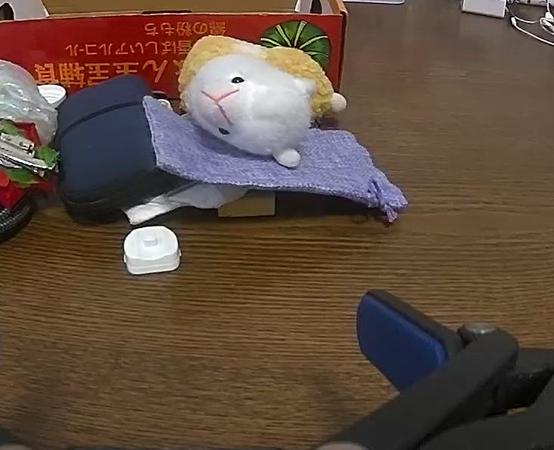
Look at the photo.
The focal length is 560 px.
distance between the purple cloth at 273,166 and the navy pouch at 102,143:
0.095 m
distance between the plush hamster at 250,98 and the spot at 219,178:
0.047 m
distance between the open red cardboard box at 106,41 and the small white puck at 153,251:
0.197 m
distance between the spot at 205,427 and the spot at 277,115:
0.156 m
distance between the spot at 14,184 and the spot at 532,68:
0.484 m
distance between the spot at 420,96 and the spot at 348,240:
0.202 m
